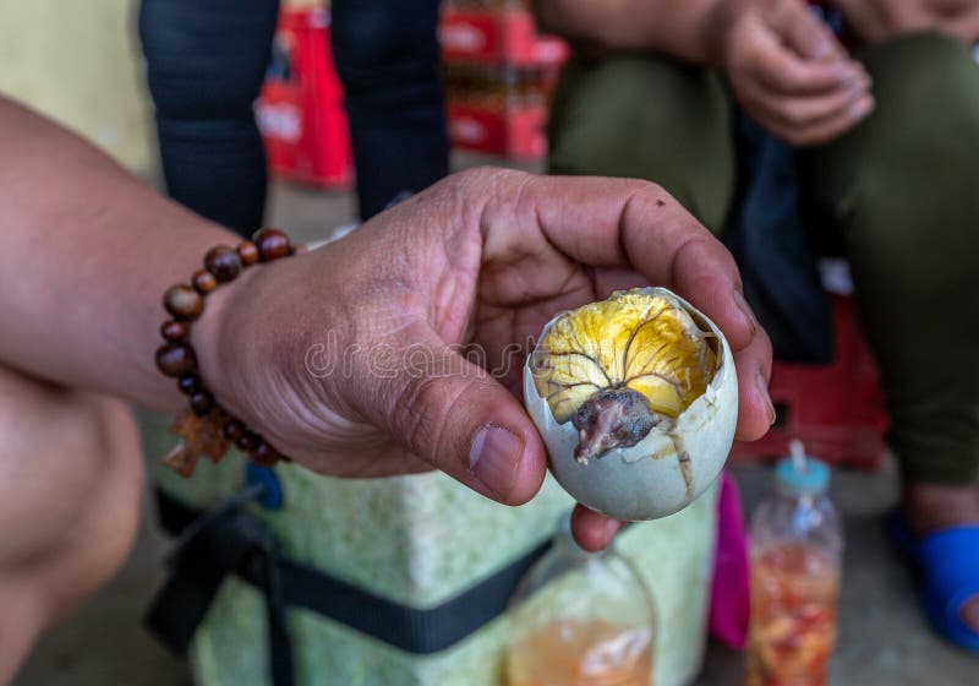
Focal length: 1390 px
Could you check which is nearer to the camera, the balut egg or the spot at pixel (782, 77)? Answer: balut egg
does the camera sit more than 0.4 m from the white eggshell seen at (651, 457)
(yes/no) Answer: no
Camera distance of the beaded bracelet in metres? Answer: 0.405
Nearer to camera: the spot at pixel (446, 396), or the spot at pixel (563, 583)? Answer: spot at pixel (446, 396)
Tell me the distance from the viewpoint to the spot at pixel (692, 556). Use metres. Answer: 0.575
